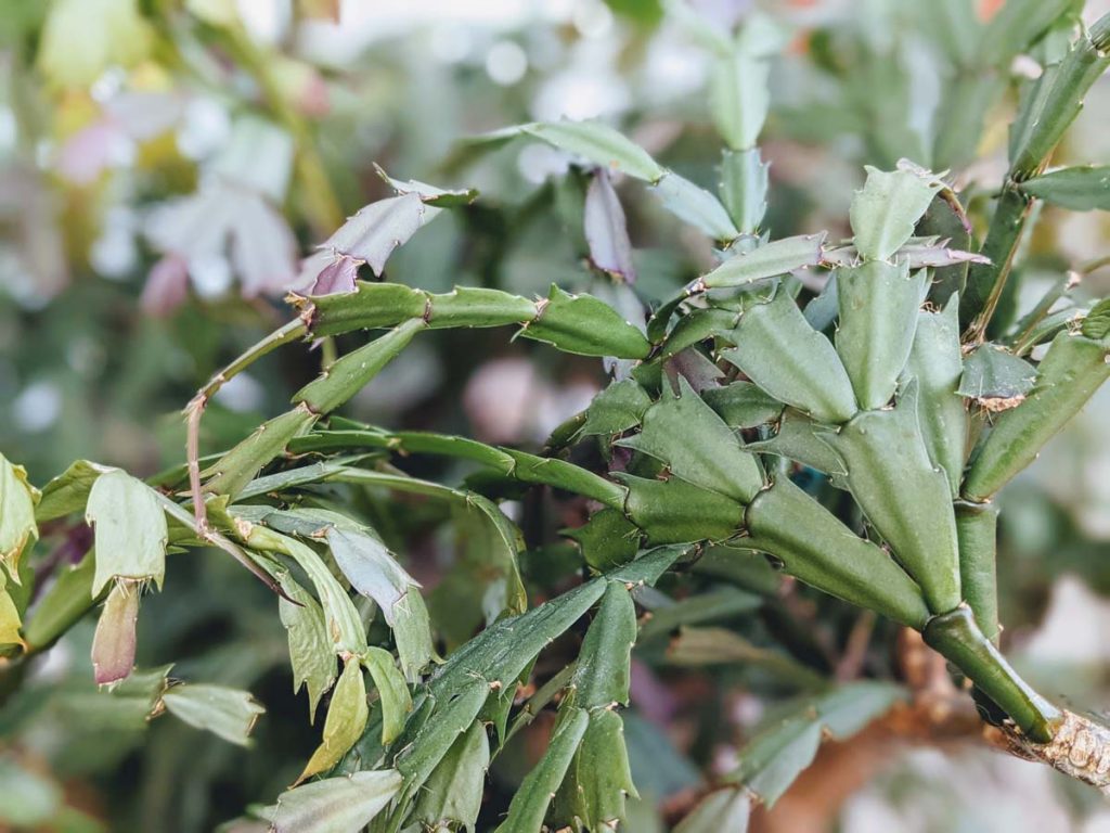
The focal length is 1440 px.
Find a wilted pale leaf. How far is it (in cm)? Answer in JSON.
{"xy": [307, 642], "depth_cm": 29.4}
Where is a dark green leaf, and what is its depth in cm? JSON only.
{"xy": [696, 445], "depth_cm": 29.8}
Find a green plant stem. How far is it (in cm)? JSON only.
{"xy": [998, 265], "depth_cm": 33.2}
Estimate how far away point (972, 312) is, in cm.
33.1
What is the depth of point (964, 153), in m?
0.417
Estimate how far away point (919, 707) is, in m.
0.418
